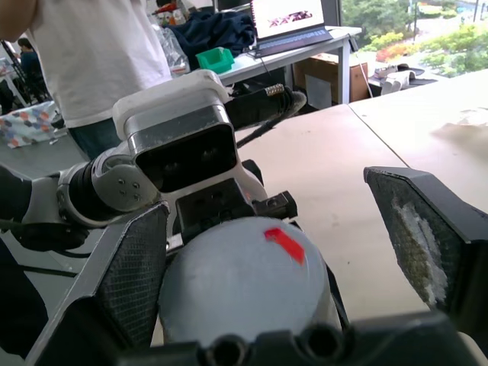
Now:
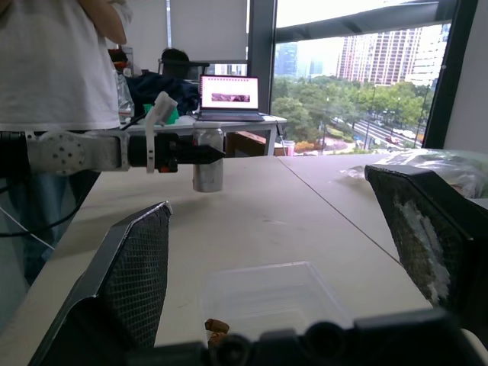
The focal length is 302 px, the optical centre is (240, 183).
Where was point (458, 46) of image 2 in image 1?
out of view
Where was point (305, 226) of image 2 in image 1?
hidden
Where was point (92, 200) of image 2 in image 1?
hidden
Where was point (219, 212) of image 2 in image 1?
hidden
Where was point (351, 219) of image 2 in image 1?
hidden
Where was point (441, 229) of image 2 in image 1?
on the gripper
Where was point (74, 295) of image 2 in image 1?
on the gripper
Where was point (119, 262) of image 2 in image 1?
on the gripper
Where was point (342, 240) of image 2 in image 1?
hidden
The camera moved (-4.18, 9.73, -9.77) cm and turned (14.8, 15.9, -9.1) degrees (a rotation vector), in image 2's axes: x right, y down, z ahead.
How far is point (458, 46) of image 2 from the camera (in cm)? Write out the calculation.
In image 1: out of view, so can't triangulate
Depth by eye ≈ 81.0 cm
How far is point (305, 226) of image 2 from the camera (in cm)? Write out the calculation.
In image 1: hidden, so can't triangulate
Depth by eye ≈ 44.9 cm
